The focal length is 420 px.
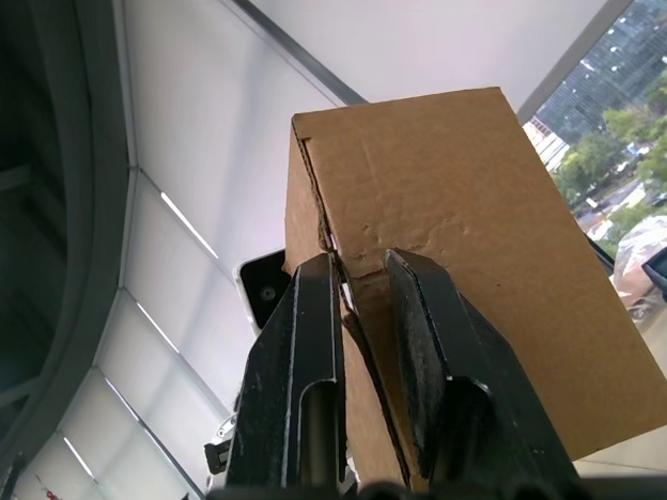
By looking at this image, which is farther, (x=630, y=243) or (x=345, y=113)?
(x=630, y=243)

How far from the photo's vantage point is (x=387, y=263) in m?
0.10

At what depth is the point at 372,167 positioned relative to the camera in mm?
113

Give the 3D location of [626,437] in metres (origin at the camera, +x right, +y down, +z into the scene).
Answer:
(0.066, 0.042, 0.094)

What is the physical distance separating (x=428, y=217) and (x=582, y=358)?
5.0cm

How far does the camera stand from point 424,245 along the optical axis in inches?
4.22

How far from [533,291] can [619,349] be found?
0.02 metres

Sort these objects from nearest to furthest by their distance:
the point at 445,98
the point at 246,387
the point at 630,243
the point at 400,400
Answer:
the point at 246,387 → the point at 400,400 → the point at 445,98 → the point at 630,243

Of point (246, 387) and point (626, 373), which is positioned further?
point (626, 373)

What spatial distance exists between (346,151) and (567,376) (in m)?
0.08

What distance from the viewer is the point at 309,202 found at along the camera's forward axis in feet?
0.38

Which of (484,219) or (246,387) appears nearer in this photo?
(246,387)

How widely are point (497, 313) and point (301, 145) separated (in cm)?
6.6

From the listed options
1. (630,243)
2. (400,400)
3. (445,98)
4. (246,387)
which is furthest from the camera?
(630,243)

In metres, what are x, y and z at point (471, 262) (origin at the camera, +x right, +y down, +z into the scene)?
(0.035, 0.003, 0.107)

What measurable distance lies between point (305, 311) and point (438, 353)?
0.074 feet

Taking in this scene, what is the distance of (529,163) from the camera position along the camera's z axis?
0.12 meters

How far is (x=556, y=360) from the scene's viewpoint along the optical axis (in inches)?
3.92

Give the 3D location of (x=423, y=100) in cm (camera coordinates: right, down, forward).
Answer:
(2.7, -4.4, 12.4)

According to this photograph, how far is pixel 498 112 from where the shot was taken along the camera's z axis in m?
0.12

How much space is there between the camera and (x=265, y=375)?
0.205ft

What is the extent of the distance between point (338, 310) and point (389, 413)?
0.108 ft

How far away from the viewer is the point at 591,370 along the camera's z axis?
0.10m
